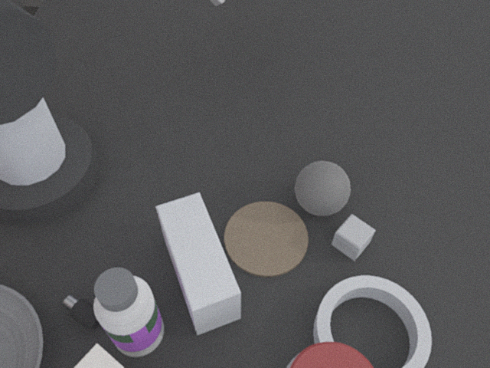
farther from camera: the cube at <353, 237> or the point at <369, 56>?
the point at <369, 56>
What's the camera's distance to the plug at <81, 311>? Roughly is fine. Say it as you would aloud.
four hundred twenty-nine millimetres
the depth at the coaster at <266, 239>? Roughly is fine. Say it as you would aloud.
four hundred ninety millimetres
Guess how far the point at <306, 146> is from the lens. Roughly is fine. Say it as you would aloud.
five hundred sixty-six millimetres
